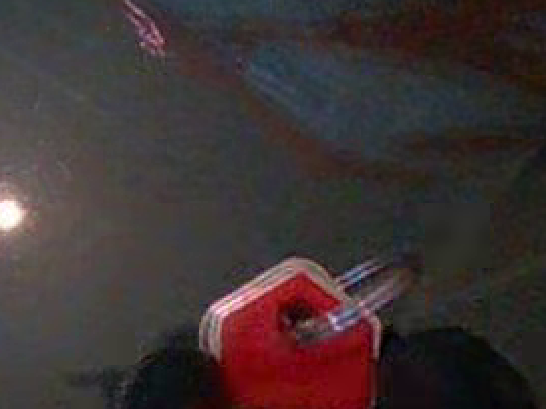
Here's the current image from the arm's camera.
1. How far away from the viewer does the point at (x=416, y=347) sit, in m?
The depth is 0.087 m.
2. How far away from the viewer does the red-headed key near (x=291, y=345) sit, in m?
The depth is 0.091 m.
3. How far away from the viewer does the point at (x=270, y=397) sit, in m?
The depth is 0.091 m.
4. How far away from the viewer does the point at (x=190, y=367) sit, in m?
The depth is 0.085 m.
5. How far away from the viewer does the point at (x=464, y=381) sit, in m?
The depth is 0.081 m.
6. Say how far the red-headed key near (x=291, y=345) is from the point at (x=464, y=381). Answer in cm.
Roughly 2.0 cm.
